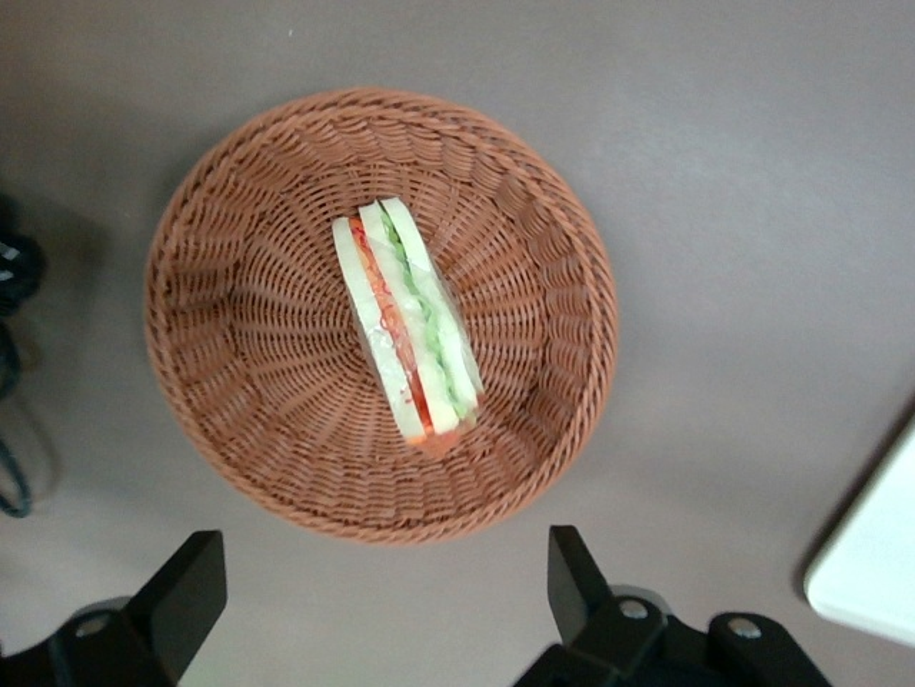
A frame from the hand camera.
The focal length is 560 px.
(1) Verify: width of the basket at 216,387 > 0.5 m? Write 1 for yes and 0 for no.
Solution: 0
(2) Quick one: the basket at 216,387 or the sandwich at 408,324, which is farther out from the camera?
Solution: basket
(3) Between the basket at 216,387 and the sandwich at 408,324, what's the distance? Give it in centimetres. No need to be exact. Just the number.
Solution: 17
